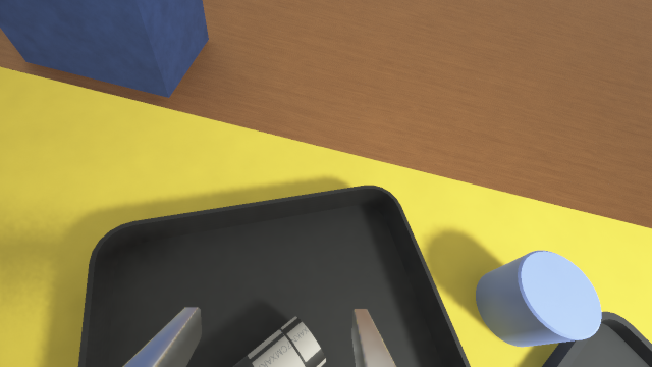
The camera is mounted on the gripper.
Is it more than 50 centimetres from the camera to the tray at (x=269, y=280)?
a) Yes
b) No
b)
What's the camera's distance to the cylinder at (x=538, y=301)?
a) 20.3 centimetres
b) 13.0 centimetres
a)
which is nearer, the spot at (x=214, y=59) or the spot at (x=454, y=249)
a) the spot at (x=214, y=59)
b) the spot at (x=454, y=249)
b)
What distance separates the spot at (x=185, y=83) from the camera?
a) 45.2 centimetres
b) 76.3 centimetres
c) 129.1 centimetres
c)
